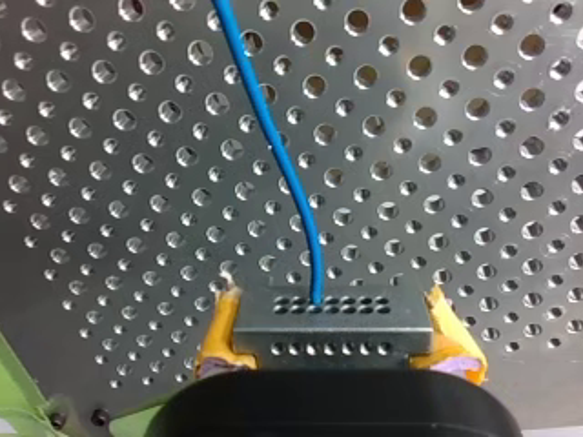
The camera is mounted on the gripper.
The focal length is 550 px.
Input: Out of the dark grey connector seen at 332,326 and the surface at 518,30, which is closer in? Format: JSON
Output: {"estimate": "dark grey connector seen at 332,326"}
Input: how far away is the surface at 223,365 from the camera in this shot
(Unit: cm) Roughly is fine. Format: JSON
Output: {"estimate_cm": 11}
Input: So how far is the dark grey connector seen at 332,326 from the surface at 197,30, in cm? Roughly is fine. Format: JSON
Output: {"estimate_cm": 14}
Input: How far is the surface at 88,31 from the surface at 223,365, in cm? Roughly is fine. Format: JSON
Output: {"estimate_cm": 16}
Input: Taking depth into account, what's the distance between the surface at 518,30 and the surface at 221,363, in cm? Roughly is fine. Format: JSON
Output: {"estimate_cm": 16}
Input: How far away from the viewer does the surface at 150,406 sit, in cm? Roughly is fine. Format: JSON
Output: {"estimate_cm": 33}
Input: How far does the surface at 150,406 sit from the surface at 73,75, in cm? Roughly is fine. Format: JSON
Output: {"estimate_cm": 20}
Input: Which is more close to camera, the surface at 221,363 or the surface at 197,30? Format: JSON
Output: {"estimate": "surface at 221,363"}
